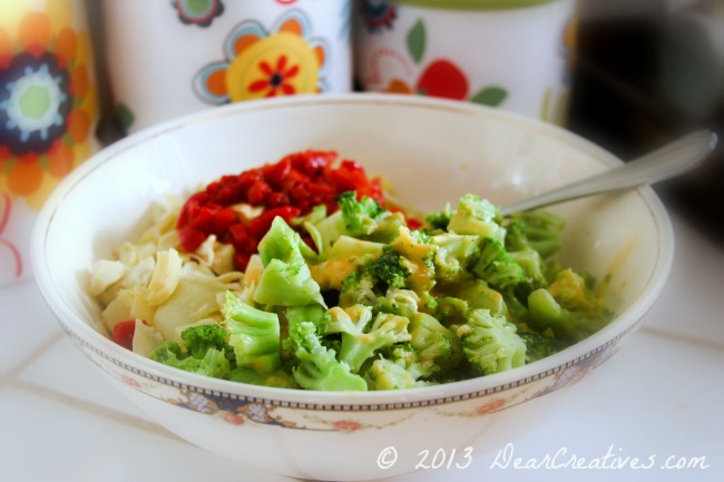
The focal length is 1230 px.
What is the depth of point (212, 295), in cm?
51.7
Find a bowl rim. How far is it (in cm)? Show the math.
Position in the image: (343, 400)
Endpoints: (36, 271), (664, 279)
Apparent size = √((664 - 36)² + (279 - 271)²) = 628 px
Physical size ≈ 22.3 cm
Depth = focal length · physical size / apparent size = 1230 · 22.3 / 628 = 43.7 cm
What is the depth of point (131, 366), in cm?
42.6
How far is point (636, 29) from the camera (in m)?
0.72
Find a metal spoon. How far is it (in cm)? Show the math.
Position in the image: (632, 173)
Endpoints: (502, 213), (716, 141)
Apparent size = √((716 - 502)² + (213 - 141)²) = 226 px
Physical size ≈ 9.9 cm
Depth = focal length · physical size / apparent size = 1230 · 9.9 / 226 = 53.9 cm
